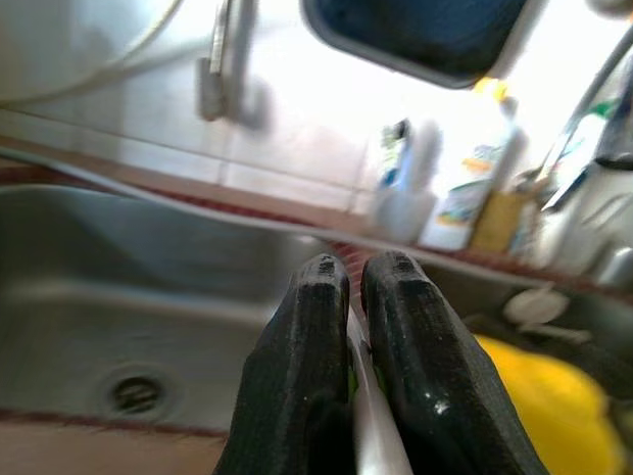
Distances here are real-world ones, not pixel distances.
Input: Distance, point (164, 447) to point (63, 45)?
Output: 0.505 m
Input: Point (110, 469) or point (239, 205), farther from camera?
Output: point (239, 205)
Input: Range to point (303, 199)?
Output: 0.615 m
